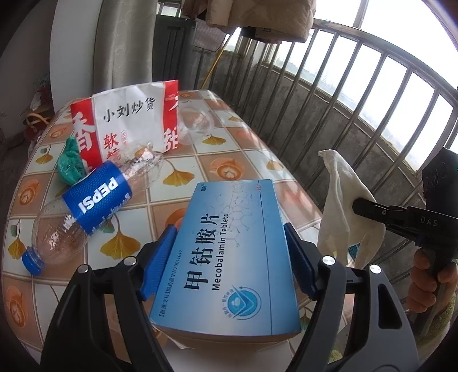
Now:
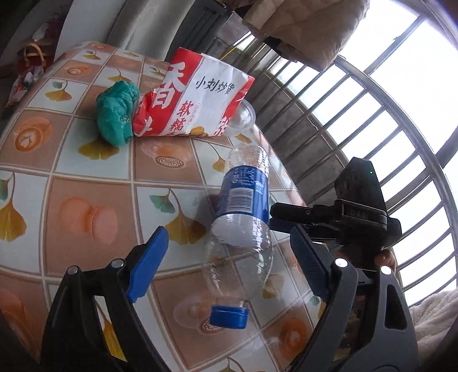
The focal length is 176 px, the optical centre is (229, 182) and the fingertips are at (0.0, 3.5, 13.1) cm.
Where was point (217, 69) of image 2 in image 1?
[117, 96]
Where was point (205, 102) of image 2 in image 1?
[130, 126]
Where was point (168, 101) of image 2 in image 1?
[89, 143]
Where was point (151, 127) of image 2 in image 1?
[89, 166]
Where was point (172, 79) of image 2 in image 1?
[80, 127]
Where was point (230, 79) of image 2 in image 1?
[142, 95]
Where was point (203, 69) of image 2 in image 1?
[100, 105]
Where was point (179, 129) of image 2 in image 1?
[119, 158]
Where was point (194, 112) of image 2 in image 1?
[124, 140]
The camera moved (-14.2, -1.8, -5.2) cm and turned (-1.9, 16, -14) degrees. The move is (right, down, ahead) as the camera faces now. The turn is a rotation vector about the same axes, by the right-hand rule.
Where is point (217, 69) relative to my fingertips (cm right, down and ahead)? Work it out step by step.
Match in image 1: (117, 96)
Lens distortion: too large to triangulate
Depth by eye: about 17.8 cm
Right of the camera: about -1.4 cm
Down from the camera: about -13.5 cm
Offset = (right, down, depth) - fingertips = (-1.4, -13.5, 17.8) - (0.0, 3.5, 13.1) = (-1.4, -17.0, 4.7) cm
Is that point where the fingertips would close? no
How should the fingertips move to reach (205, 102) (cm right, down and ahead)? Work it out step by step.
Match in image 1: (130, 126)
Lens distortion: too large to triangulate
Depth by eye: about 22.2 cm
Right of the camera: about -3.3 cm
Down from the camera: about -10.9 cm
Offset = (right, down, depth) - fingertips = (-3.3, -10.9, 22.2) - (0.0, 3.5, 13.1) = (-3.3, -14.4, 9.1) cm
Is that point where the fingertips would close? no
